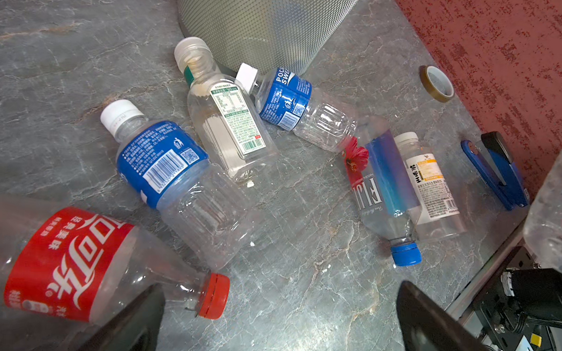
Input: camera to the red-capped cola bottle seen at [92, 265] distance pls
Answer in inches.
Output: The camera is separated from the red-capped cola bottle seen at [92, 265] by 5.8 inches.
Input: Is it more than 10 inches from the camera to the point at [79, 287]?
Output: no
Input: Quick one: the point at [45, 85] nearer the lens than the point at [48, 231]?
Output: no
Input: Please report the distance between the lens and the point at [170, 168]. Answer in inches.
Output: The point at [170, 168] is at a depth of 7.3 inches.
Input: Does the camera see the point at [435, 345] at a greater distance than the point at [308, 217]?
Output: no
Input: Is the point at [260, 245] less than 20 inches away from where the picture was taken?
Output: yes
